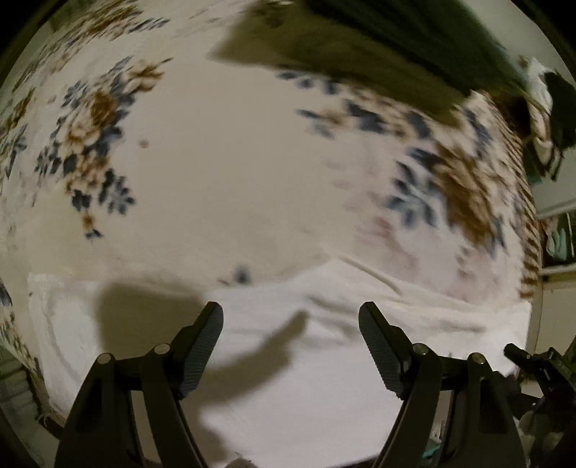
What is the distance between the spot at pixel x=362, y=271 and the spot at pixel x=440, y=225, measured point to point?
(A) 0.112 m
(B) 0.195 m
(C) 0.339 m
(A)
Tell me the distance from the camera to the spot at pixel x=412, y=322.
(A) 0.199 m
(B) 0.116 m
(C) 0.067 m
(A)
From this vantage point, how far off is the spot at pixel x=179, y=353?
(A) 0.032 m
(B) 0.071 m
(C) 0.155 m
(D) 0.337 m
(B)
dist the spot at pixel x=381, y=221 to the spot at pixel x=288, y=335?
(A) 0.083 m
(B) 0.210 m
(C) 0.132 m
(C)
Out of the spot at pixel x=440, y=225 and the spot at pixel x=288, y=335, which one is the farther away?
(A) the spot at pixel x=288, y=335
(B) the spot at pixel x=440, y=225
(B)
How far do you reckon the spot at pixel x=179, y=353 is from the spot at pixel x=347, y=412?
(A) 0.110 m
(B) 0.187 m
(B)
